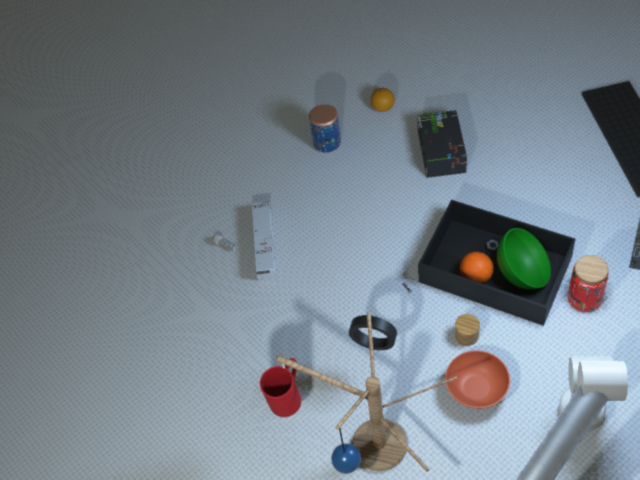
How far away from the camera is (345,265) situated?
2.285 m

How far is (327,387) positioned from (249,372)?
18.0cm

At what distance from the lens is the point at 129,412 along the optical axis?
2114 mm

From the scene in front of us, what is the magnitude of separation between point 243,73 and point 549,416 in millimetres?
1281

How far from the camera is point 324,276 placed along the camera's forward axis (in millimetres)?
2272

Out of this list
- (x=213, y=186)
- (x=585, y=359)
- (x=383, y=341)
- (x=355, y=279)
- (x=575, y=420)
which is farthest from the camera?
(x=213, y=186)

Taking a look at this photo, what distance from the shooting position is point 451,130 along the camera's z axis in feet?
7.919

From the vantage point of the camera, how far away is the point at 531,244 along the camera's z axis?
2224mm

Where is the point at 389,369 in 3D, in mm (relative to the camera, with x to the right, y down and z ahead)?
(152, 284, 2113)

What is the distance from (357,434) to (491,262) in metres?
0.499

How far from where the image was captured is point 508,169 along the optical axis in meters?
2.406

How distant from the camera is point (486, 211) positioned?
7.363ft

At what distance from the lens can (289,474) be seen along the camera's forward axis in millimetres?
1994

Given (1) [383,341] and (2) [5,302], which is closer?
(1) [383,341]

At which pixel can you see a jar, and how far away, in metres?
[588, 283], 2.057 metres

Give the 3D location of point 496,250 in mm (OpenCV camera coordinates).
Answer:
(413, 25, 2261)

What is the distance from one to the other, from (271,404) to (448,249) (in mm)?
656

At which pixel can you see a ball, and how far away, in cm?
(346, 458), 181.3 cm
